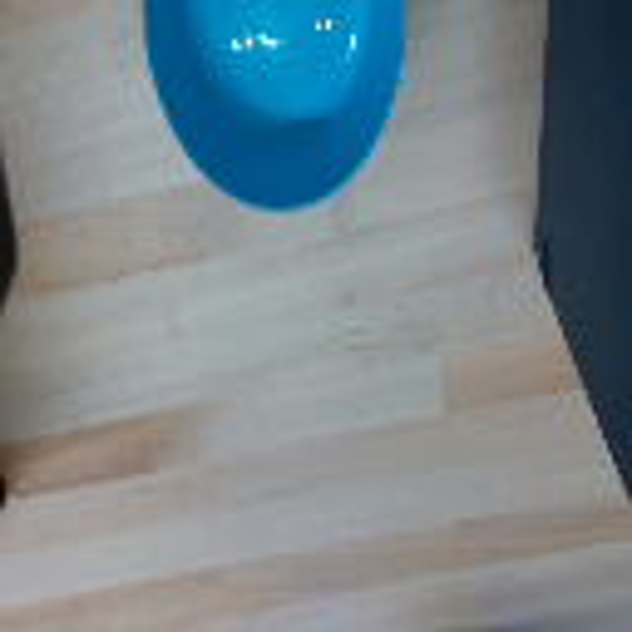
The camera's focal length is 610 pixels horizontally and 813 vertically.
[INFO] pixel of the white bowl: Can't see any white bowl
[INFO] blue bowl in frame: Yes
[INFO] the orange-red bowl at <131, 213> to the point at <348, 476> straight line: No orange-red bowl in this image
